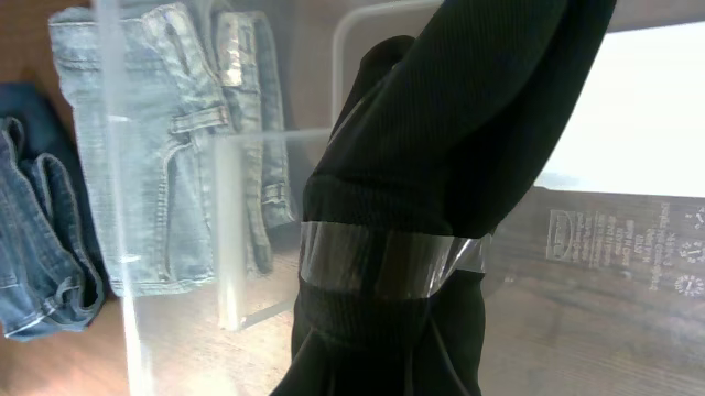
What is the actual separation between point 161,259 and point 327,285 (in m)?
0.252

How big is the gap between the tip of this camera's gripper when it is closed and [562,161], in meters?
0.142

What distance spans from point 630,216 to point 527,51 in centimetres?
13.9

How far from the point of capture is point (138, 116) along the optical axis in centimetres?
28.1

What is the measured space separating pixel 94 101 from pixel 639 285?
388 mm

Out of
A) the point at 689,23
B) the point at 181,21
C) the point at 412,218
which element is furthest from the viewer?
the point at 181,21

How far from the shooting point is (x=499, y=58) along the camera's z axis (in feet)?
0.228

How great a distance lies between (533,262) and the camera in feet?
0.613

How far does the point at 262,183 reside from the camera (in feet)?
0.806

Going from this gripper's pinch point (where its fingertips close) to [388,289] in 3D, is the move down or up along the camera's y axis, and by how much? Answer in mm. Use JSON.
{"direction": "up", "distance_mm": 17}

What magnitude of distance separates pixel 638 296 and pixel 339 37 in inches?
8.35

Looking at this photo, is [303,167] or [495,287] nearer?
[495,287]

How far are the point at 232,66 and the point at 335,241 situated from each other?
0.212 meters

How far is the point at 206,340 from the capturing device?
0.328 metres

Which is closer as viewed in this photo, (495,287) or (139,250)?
(495,287)

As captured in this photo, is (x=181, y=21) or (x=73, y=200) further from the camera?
(x=73, y=200)

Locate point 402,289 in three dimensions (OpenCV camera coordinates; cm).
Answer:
(1.0, 1.8, 6.8)

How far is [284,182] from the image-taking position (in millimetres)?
247

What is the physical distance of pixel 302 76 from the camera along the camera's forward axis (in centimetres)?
24.1

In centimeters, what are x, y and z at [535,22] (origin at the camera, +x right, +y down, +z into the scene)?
(3.6, -3.4, 6.9)

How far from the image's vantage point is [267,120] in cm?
24.7

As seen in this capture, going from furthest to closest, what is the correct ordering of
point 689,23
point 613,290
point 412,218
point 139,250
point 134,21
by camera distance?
1. point 139,250
2. point 134,21
3. point 613,290
4. point 689,23
5. point 412,218

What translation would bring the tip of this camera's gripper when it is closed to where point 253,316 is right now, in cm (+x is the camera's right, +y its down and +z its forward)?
(-7.8, 6.4, 19.9)

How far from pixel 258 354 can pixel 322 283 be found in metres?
0.266

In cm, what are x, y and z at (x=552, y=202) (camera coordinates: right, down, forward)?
(10.2, 0.3, 17.9)

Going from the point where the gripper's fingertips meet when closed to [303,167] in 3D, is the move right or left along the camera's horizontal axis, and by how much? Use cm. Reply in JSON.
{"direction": "left", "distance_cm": 3.2}

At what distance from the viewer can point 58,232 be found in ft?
1.149
